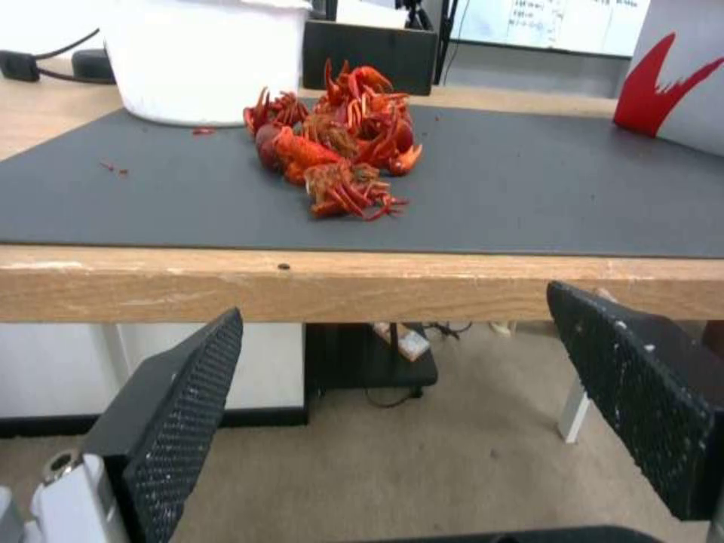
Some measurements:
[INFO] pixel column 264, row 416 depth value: 109.9 centimeters.
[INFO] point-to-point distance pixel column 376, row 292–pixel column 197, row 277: 8.0 centimeters.
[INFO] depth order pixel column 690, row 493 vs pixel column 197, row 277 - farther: Pixel column 197, row 277.
